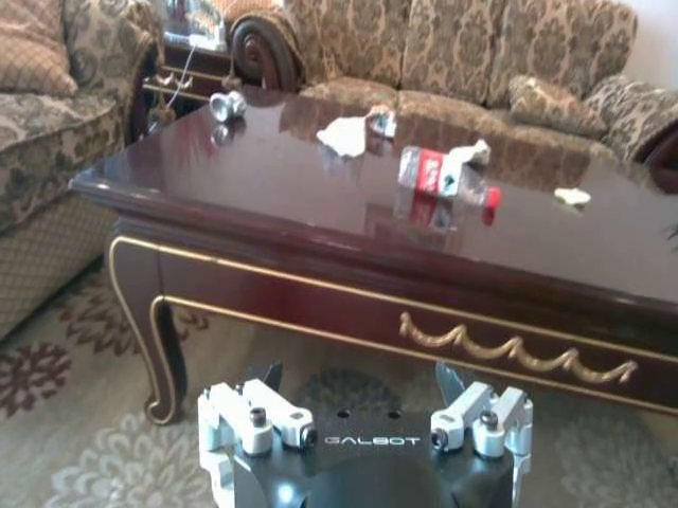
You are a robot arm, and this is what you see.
Okay, pixel (18, 470) versus pixel (627, 450): which one's closer to the camera?
Answer:
pixel (18, 470)
Okay, the bottle at pixel (440, 175) versus pixel (635, 460): which one's closer to the camera?
Answer:
bottle at pixel (440, 175)
Okay, pixel (70, 47) versus pixel (624, 262): which one's closer to the camera?
Answer:
pixel (624, 262)
Okay, pixel (140, 21) versus pixel (338, 381): which one's closer to the camera?
Answer:
pixel (338, 381)
